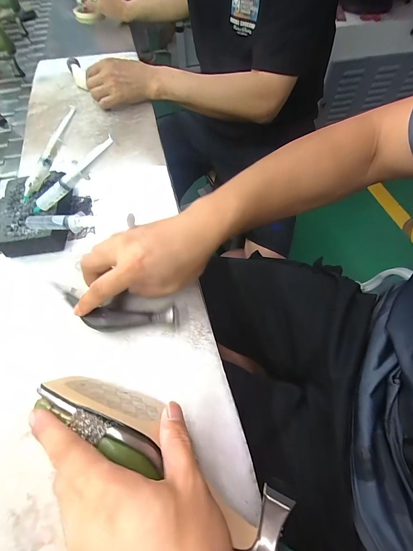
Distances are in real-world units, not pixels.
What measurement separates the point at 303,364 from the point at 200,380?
10.41 inches

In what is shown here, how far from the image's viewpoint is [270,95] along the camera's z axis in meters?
0.53

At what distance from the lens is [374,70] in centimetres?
111.5

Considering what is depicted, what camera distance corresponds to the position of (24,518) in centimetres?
22.7

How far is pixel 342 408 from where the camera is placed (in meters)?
0.35

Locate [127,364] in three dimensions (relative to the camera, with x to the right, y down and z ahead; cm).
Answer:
(-8.7, 9.8, 29.7)

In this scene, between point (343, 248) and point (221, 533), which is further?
point (343, 248)

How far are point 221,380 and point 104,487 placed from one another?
0.485 feet

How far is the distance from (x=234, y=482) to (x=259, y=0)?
2.482 ft

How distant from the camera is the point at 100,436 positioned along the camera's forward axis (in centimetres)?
19.1

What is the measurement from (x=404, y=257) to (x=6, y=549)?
166.0cm

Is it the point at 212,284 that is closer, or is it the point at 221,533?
the point at 221,533

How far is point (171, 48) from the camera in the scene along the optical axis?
2.18 m

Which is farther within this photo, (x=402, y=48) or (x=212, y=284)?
(x=402, y=48)

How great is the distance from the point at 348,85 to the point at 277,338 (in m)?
1.22

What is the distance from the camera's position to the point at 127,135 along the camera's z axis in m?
0.51

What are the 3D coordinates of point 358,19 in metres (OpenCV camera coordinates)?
(0.581, -0.979, 1.029)

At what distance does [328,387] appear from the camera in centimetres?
37.4

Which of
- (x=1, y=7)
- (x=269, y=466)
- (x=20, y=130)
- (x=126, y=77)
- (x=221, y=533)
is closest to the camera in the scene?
(x=221, y=533)

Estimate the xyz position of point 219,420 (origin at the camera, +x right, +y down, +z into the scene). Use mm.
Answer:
(13, 143, 265)

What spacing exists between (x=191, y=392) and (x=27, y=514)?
0.17 metres

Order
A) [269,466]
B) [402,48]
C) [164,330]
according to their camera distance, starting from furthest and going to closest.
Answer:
[402,48] → [269,466] → [164,330]

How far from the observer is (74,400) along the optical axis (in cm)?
20.5
